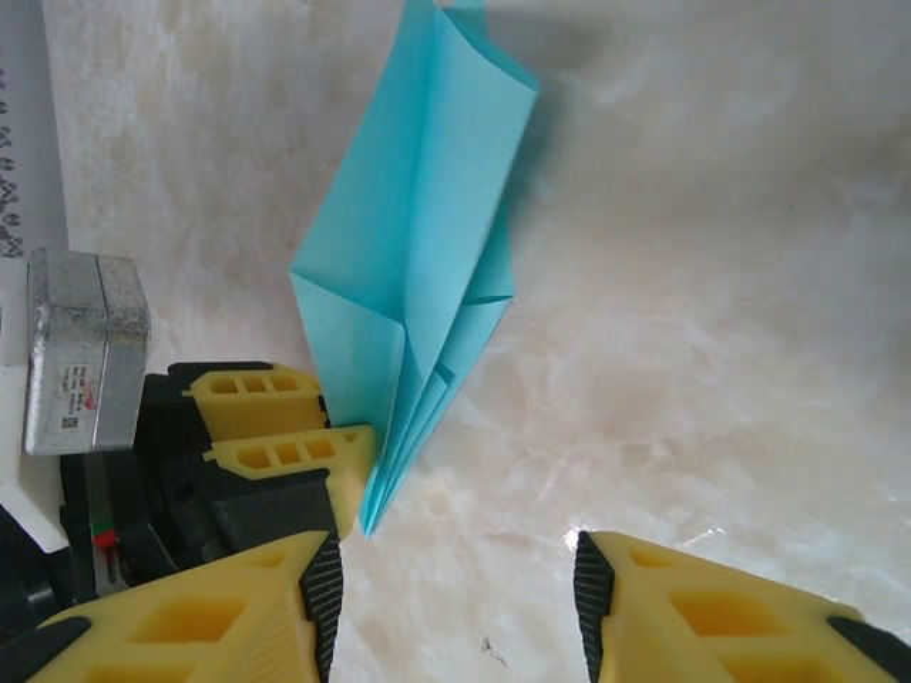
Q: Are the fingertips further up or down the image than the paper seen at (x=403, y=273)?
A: In the image, the fingertips appear further down.
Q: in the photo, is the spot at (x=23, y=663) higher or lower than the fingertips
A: The spot at (x=23, y=663) is lower in the photo.
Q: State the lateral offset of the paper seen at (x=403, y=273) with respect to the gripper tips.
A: Roughly 1.7 cm left for the paper seen at (x=403, y=273).
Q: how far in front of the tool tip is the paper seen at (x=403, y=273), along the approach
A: It's 10.9 cm.
